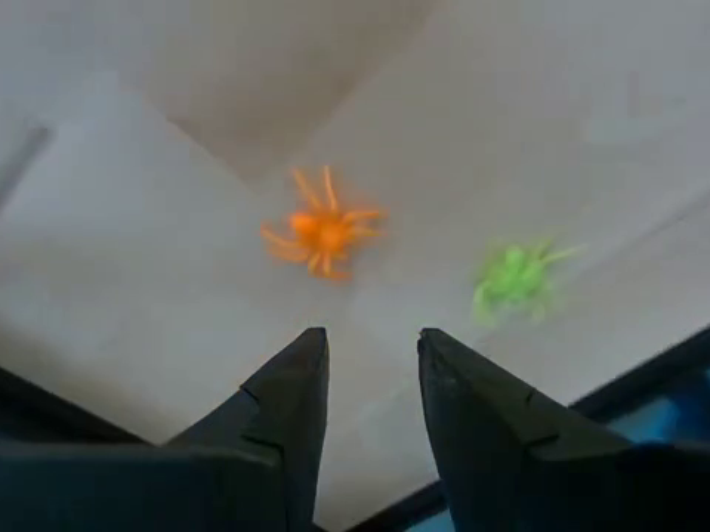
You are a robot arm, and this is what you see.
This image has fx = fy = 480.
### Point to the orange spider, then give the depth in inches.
(323, 229), 5.3 inches

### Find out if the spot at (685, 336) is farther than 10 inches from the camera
no

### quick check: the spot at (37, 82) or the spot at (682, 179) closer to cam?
spot at (37, 82)

